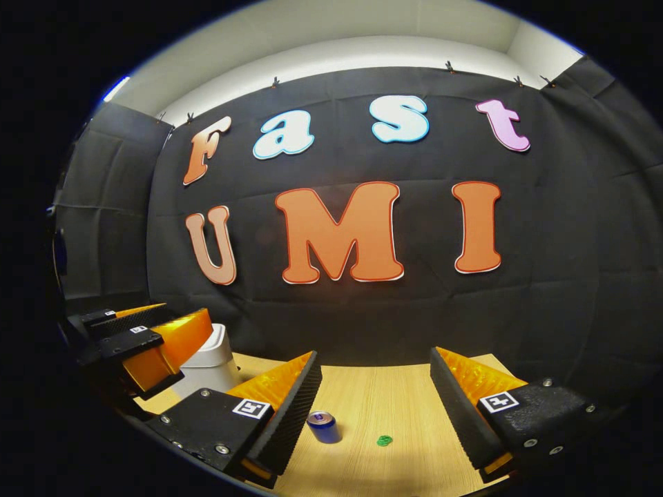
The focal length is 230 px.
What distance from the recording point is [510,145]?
46.6 centimetres

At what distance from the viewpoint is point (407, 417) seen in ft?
1.20

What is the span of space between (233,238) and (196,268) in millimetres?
238

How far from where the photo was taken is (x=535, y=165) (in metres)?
0.44

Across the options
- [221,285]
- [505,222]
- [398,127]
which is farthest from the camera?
[221,285]

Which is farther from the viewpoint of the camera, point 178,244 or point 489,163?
point 178,244

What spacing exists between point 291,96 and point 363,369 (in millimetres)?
1203

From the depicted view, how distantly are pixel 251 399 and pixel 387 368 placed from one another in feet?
2.30

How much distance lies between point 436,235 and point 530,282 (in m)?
0.38

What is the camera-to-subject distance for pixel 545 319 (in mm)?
451

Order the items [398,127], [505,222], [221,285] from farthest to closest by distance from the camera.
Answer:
[221,285] → [398,127] → [505,222]

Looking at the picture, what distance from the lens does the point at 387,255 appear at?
0.56 meters

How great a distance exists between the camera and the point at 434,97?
533 millimetres

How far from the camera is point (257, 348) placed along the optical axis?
0.75 metres

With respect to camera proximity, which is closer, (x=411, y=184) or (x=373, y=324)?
(x=411, y=184)

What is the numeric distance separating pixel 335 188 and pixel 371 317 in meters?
0.43

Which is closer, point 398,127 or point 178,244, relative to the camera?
point 398,127

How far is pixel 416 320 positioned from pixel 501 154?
64.9 cm

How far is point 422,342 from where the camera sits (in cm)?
58.8

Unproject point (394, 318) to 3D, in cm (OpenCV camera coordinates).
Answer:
(17.7, 23.2, 59.3)

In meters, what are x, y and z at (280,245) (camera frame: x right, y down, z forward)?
(-0.153, -0.011, 0.642)

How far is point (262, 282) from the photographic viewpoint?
0.68 metres

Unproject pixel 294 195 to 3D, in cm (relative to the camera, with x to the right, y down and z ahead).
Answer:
(-10.9, -17.1, 61.3)
